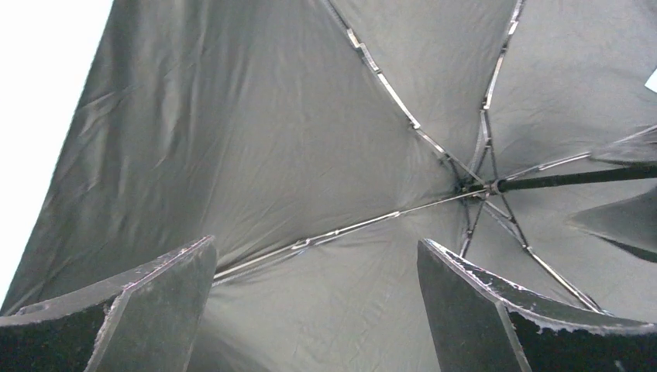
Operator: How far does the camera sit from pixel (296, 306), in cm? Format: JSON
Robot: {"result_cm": 36.3}
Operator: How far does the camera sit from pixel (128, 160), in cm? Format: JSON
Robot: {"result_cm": 33.2}
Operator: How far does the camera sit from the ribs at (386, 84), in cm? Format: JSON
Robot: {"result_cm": 43.1}
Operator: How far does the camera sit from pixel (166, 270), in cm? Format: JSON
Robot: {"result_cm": 10.2}
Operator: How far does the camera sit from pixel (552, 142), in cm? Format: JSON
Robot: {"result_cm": 50.3}
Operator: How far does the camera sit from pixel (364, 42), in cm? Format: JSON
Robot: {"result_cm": 42.9}
